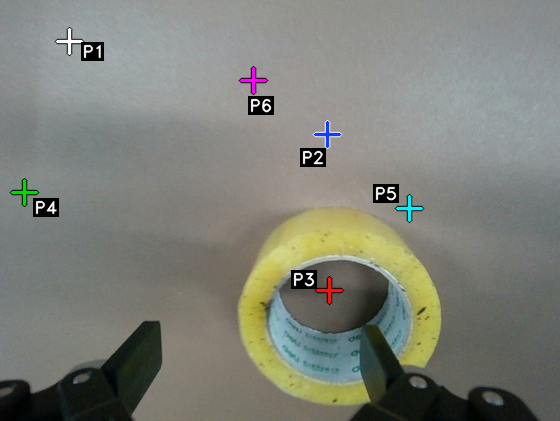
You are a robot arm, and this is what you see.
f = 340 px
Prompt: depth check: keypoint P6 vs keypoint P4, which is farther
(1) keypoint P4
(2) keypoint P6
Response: (1)

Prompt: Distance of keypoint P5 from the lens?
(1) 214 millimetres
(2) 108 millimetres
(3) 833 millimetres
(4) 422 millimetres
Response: (1)

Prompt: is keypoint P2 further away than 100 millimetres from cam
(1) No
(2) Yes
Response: (2)

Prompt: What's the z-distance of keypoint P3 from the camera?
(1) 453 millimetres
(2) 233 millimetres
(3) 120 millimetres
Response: (2)

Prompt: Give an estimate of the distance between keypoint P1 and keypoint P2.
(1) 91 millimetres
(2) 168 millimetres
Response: (2)

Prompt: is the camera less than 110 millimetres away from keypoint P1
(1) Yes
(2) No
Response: (2)

